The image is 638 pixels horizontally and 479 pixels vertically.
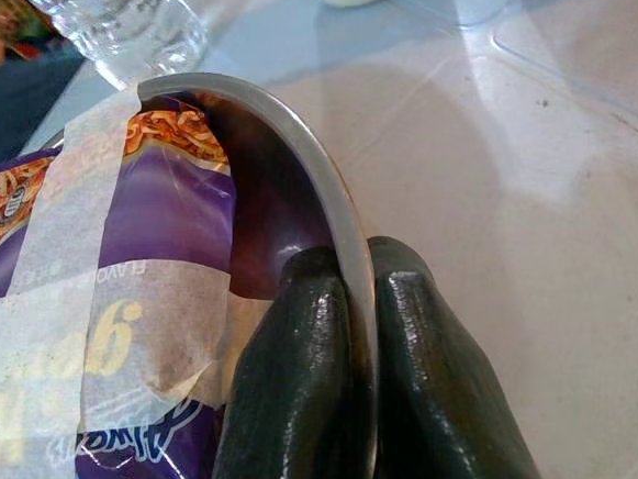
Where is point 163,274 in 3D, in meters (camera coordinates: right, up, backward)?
(-0.034, -0.007, -0.096)

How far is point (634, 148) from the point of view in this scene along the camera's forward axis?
0.349 ft

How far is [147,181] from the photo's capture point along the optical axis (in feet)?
0.355

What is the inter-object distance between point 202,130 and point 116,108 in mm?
30

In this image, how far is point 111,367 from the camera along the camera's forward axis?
0.088 metres

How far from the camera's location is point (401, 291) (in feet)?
0.224

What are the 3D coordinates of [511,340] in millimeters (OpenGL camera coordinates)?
(42, -22, -99)

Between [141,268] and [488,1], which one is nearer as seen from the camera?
[141,268]

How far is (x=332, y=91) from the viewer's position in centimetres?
17.4

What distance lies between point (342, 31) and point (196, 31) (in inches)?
4.21

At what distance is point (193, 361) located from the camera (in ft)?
0.289

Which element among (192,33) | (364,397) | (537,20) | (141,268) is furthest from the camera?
(192,33)

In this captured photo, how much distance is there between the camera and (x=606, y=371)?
0.089 m

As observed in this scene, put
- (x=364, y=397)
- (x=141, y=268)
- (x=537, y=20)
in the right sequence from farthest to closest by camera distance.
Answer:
(x=537, y=20) > (x=141, y=268) > (x=364, y=397)

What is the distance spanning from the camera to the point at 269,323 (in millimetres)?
68

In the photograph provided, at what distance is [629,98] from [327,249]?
0.091 m

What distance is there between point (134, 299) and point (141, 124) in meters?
0.051

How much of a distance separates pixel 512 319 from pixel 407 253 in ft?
0.123

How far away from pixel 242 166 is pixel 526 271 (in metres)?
0.079

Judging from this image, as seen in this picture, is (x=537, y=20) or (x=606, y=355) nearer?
(x=606, y=355)

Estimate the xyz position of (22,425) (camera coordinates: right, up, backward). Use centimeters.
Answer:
(-6.3, -4.0, -9.3)

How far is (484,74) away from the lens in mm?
140

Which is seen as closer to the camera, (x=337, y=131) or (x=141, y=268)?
(x=141, y=268)
